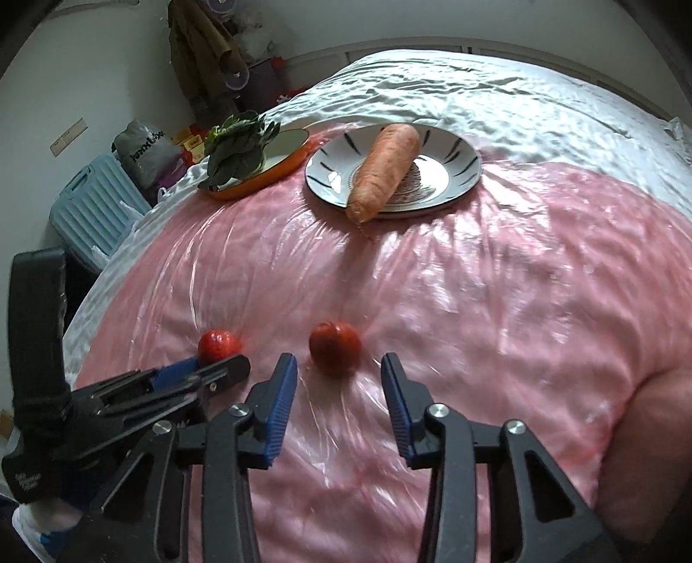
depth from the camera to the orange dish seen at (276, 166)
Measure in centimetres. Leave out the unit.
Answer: 29
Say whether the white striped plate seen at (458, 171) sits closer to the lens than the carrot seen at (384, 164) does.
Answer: no
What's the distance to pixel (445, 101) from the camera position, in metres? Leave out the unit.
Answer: 0.35
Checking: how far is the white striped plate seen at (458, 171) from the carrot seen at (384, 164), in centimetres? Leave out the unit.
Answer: 10
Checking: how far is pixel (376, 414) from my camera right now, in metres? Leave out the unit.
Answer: 0.13
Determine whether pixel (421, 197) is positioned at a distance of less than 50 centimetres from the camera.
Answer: yes
